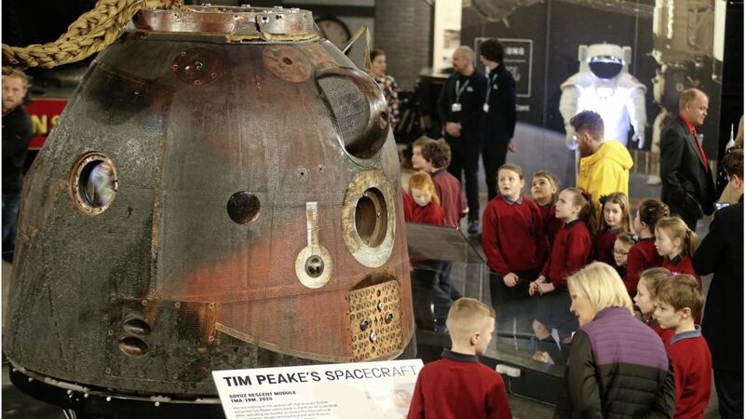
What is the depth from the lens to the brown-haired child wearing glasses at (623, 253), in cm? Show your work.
Opposite edges: (631, 234), (619, 273)
Actual size parallel to the image plane: about 25.7 cm
Size in the image = sqrt((631 - 619)^2 + (273 - 234)^2) = 41 px
Focal length: about 1250 px
Distance = focal length * actual size / size in the image = 1250 * 25.7 / 41 = 783.5 cm
